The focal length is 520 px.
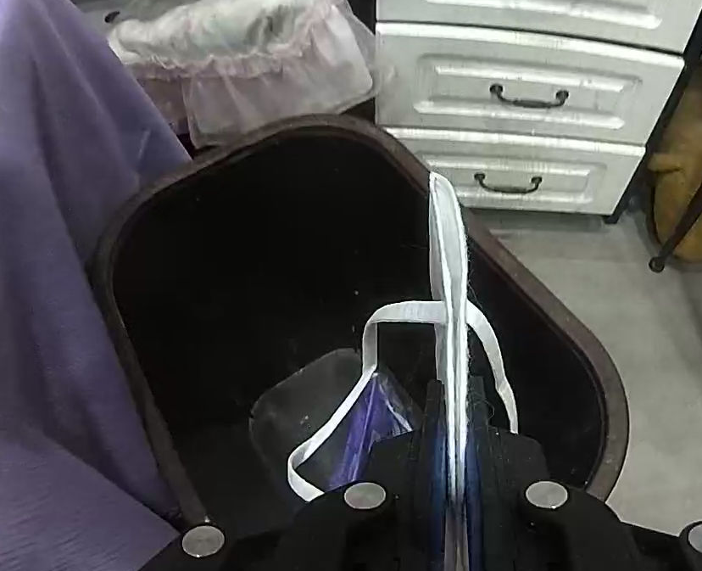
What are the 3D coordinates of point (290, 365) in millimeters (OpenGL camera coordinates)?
(-65, -83, -545)

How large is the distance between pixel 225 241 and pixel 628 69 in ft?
1.878

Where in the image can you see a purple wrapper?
(370, 431)

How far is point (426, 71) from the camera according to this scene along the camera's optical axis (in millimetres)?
648

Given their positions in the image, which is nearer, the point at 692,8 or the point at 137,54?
the point at 692,8

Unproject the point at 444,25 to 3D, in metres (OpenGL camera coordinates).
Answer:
(0.107, 0.326, -0.589)

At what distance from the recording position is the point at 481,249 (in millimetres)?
274

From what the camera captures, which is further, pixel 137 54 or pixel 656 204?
pixel 656 204

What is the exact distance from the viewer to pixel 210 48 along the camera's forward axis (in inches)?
23.72

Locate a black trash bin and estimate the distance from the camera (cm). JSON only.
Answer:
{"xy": [591, 363], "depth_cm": 23.3}

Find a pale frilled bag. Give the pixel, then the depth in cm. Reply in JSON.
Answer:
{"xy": [252, 49], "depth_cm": 60.1}

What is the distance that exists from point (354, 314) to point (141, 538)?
38.8cm

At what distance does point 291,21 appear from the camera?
572mm

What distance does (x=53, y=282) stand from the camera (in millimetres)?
151

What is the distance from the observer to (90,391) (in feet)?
0.568

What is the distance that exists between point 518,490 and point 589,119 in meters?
0.732

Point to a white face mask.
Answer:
(451,287)

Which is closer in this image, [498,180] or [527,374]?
[527,374]

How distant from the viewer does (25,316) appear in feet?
0.431

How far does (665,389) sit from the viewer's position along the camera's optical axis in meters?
0.741

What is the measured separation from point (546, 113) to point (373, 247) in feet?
1.427
